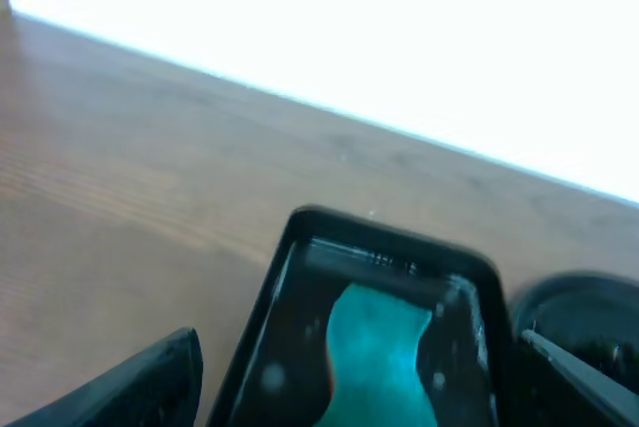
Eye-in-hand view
Is the green sponge leftward or rightward of the gripper? -> right
Guess how far the green sponge is from the lens. No need to be exact. Say it as you would aloud. -> twenty-six centimetres
